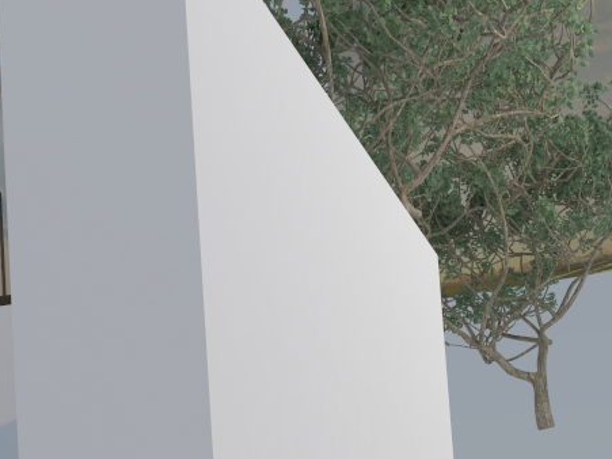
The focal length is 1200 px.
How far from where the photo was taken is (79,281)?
2.82 m

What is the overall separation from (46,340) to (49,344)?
12 mm

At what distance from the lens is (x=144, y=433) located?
2692 mm

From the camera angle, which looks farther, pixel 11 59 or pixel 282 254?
pixel 282 254

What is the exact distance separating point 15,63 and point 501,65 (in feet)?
23.7

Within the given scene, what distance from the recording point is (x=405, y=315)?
5.55 meters

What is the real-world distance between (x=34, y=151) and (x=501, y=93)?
35.6 ft

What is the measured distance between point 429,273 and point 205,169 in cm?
377

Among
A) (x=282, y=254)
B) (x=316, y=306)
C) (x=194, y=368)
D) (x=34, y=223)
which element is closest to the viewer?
(x=194, y=368)

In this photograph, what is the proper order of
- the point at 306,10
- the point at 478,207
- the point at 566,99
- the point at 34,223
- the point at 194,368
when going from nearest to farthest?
the point at 194,368 → the point at 34,223 → the point at 306,10 → the point at 566,99 → the point at 478,207

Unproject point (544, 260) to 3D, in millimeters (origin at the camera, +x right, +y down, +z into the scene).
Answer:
(3128, 419, 16068)

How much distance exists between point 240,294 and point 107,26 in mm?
710

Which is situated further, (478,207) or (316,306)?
(478,207)

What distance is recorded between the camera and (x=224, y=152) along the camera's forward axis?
3054 millimetres

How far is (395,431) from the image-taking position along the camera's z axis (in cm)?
495

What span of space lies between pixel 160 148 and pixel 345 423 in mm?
1521

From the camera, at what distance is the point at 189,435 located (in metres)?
2.67

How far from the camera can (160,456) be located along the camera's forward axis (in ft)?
8.76

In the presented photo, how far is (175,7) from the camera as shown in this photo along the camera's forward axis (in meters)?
2.91

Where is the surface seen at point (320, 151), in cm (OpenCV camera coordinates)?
(5, -26, 418)

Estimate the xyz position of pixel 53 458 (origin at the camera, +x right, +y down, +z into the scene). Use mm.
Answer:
(-590, 528, 2736)

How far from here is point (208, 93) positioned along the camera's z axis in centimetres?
299

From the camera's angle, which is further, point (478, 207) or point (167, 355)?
point (478, 207)
